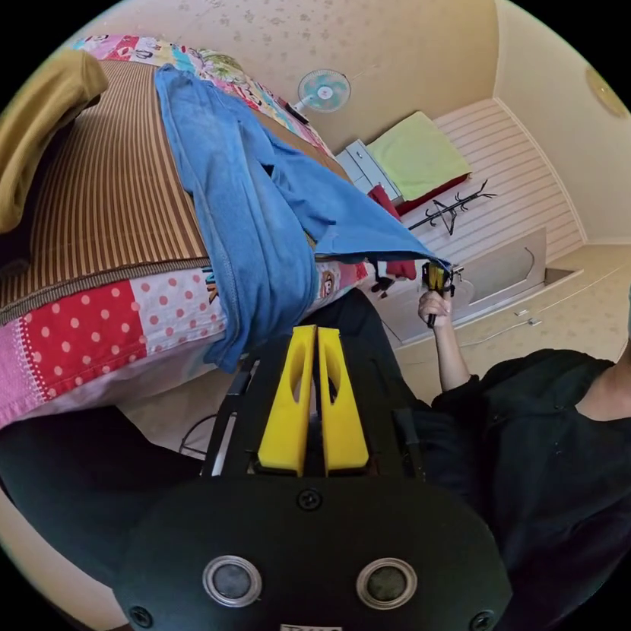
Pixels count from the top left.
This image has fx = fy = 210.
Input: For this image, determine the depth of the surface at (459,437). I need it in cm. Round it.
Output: It's about 29 centimetres away.
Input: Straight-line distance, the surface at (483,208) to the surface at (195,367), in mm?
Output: Looks like 2812 millimetres.
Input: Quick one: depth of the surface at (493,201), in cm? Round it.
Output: About 169 centimetres.
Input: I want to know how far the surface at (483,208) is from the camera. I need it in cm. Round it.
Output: 178 centimetres from the camera.
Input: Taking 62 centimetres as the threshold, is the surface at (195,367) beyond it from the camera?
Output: no
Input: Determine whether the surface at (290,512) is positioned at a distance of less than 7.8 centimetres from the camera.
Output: yes
